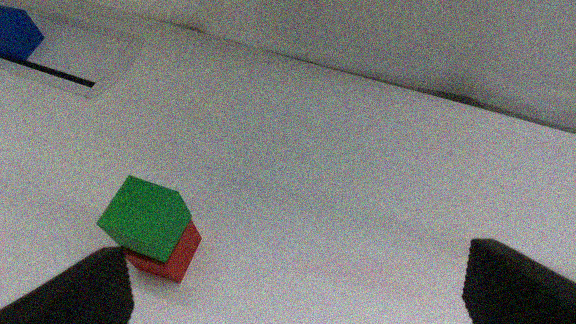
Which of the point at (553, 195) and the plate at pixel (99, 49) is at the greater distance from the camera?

plate at pixel (99, 49)

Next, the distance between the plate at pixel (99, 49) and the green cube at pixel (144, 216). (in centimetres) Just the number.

37.3

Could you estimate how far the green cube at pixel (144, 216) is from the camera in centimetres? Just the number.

33.4

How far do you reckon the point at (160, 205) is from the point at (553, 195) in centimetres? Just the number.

41.4

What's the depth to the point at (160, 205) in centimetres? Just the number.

33.8

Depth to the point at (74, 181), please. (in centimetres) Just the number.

48.0

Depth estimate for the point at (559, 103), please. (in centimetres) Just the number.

49.6

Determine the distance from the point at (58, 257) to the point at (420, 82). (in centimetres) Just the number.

48.2

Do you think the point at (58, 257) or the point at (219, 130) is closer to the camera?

point at (58, 257)

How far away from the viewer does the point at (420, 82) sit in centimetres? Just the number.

54.3

